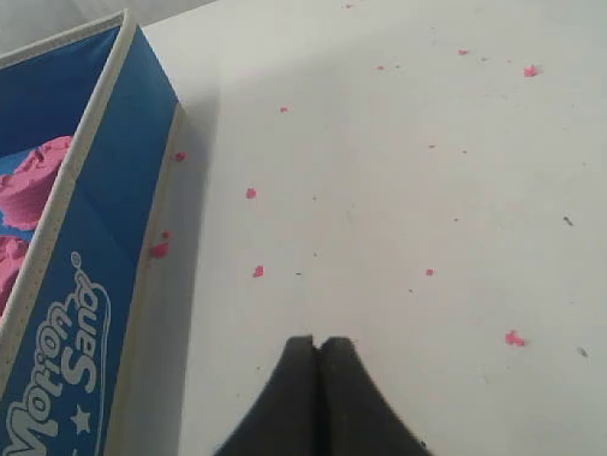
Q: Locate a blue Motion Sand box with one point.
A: column 73, row 323
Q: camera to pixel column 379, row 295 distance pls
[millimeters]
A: 297 millimetres
